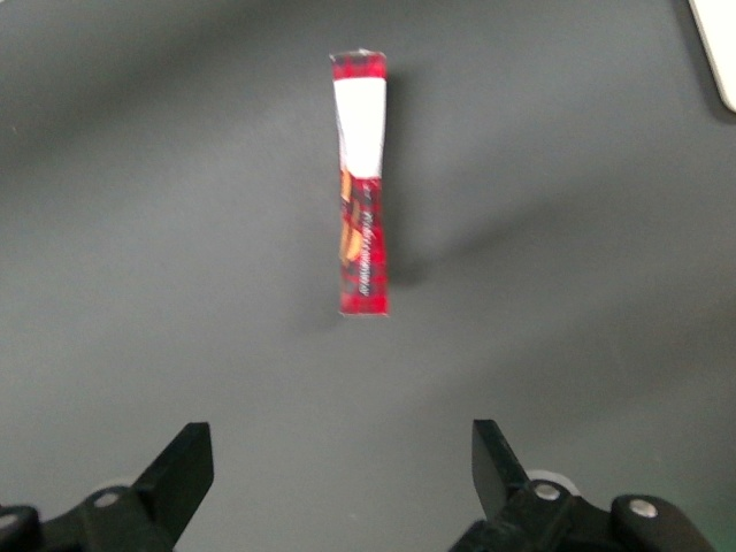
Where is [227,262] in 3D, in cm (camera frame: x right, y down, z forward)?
(-15.6, -2.1, 48.3)

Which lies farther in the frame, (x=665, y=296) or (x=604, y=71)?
(x=665, y=296)

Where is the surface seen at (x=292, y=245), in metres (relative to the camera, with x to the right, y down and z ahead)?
(-0.084, -0.039, 0.477)

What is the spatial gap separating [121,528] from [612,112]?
499 mm

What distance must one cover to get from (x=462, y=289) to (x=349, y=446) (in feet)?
0.790

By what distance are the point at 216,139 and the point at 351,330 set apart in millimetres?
245

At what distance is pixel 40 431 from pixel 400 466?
1.468 feet

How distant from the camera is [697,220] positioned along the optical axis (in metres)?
0.464

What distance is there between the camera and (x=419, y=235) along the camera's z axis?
1.549 feet

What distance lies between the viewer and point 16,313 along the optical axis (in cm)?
50.3

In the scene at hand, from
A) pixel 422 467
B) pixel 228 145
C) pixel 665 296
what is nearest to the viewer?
pixel 228 145

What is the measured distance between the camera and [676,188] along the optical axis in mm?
455

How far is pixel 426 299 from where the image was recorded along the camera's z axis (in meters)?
0.493

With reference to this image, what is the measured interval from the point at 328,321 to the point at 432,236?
0.489 ft

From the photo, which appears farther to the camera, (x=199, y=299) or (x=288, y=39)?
(x=199, y=299)

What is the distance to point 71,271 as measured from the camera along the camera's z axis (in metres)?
0.488

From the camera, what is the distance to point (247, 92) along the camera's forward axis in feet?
1.423

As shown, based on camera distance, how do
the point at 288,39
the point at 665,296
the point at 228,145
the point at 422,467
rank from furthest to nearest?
the point at 422,467 > the point at 665,296 > the point at 228,145 > the point at 288,39

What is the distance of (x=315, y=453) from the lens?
0.552 metres

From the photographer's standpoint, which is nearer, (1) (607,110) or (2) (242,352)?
(1) (607,110)

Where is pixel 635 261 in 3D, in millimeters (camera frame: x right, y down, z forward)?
(284, -22, 478)

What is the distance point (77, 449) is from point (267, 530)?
262 millimetres

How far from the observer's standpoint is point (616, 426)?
53.6 cm
